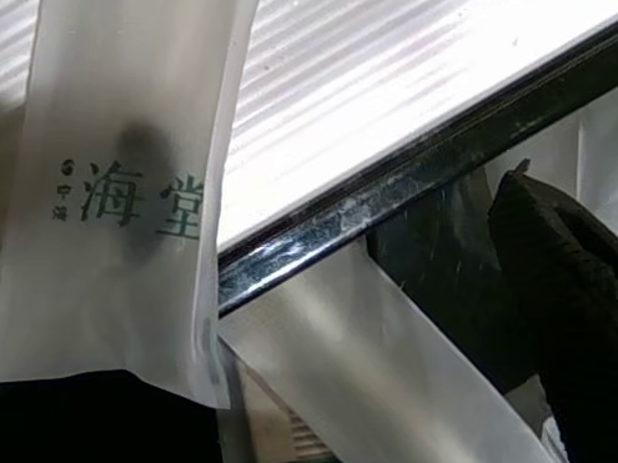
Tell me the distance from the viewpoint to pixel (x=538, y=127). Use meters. 0.147
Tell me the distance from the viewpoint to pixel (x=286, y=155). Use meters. 0.137
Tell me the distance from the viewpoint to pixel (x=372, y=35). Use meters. 0.142
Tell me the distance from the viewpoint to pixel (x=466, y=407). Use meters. 0.187
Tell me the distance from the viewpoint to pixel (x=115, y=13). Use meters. 0.119
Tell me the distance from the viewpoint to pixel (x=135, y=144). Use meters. 0.116
